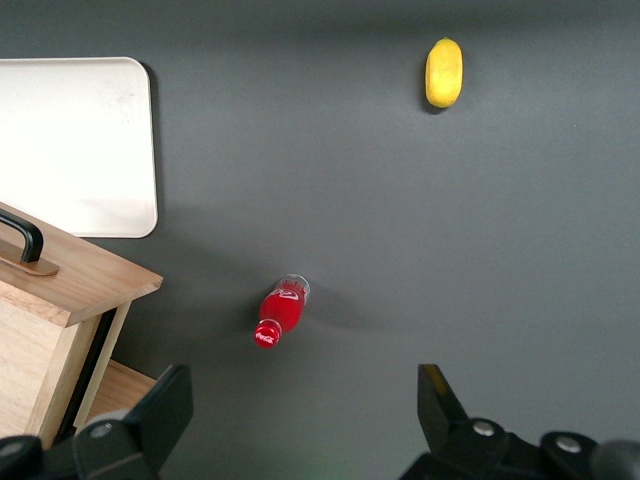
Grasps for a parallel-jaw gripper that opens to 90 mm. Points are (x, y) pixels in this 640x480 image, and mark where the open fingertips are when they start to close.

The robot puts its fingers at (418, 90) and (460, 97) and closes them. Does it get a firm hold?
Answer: Yes

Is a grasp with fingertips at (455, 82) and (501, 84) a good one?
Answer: No

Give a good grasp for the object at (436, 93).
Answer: [[418, 75], [464, 74]]

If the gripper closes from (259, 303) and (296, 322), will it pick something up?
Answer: No

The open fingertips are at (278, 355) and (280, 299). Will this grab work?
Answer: Yes

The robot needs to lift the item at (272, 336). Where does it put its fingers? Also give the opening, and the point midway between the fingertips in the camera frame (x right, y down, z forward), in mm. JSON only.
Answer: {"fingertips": [[252, 317], [290, 336]], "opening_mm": 50, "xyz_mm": [-63, 103, 457]}

